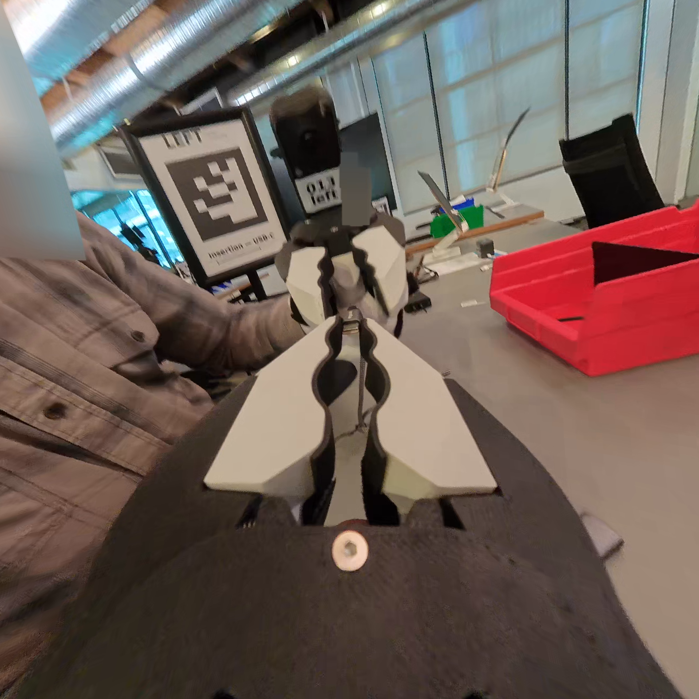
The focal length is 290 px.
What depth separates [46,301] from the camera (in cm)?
25.2

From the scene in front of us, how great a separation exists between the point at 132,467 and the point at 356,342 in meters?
0.23

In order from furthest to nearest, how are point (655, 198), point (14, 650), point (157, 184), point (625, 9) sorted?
point (625, 9), point (655, 198), point (157, 184), point (14, 650)

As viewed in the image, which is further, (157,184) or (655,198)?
(655,198)

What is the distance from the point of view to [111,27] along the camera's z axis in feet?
7.50

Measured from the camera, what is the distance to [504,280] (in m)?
0.45

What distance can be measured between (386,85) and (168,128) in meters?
4.92

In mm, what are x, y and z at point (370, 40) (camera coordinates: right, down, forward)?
(251, -3639, 3459)

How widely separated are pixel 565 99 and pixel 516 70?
722 mm

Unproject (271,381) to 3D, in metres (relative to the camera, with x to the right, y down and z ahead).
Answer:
(-0.024, 0.010, 0.092)

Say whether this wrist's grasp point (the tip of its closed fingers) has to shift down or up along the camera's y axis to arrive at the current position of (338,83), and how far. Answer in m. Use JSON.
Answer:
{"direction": "up", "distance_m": 3.648}

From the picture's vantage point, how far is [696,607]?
14.3cm

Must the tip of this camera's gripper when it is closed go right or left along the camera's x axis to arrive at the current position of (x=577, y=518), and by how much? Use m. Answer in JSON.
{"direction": "right", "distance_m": 0.045}

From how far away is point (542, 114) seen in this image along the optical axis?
12.538 feet

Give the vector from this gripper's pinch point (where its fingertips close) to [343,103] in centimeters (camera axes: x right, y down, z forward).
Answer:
(-8.5, -345.7, 398.2)

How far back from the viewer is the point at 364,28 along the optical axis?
131.68 inches

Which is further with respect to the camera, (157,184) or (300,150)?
(157,184)

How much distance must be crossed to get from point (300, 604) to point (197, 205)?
72.7 centimetres

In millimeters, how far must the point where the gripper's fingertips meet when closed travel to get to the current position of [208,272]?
602

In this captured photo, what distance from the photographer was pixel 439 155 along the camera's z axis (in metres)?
4.33

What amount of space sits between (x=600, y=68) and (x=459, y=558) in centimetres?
567.7

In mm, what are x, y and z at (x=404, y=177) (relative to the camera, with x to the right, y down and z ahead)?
(856, -2687, 4580)

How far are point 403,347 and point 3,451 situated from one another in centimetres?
27.9

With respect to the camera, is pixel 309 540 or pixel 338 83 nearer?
pixel 309 540

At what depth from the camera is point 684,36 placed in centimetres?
306.2

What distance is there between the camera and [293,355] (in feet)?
0.34

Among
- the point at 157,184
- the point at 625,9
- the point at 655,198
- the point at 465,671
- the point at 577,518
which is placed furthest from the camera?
the point at 625,9
